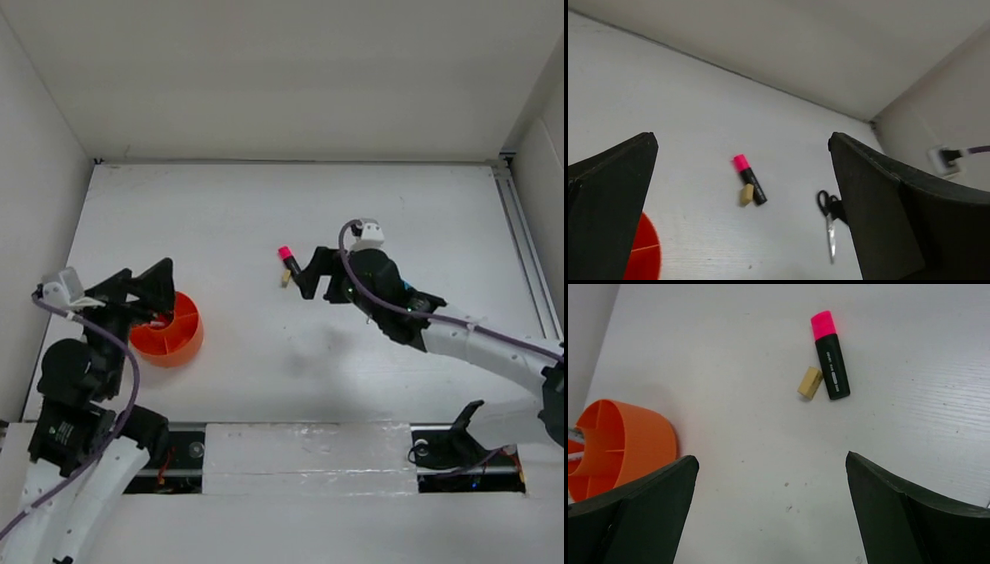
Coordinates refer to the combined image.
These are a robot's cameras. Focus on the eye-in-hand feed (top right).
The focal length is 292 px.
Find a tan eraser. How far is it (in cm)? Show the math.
Pixel: (747, 194)
Edge pixels: (746, 184), (746, 205)
Span in pixels = 205 - 184 = 21 px
Physical span: about 3.7 cm
Depth = focal length * physical span / span in pixels = 292 * 3.7 / 21 = 51.4 cm
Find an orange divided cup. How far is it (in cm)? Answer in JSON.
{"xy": [647, 258], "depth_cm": 31.4}
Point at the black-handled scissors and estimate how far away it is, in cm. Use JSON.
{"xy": [828, 221], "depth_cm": 61.5}
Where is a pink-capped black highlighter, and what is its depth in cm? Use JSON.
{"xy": [750, 180], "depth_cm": 55.8}
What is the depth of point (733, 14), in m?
0.701
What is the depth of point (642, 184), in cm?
13.2
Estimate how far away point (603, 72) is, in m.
0.558
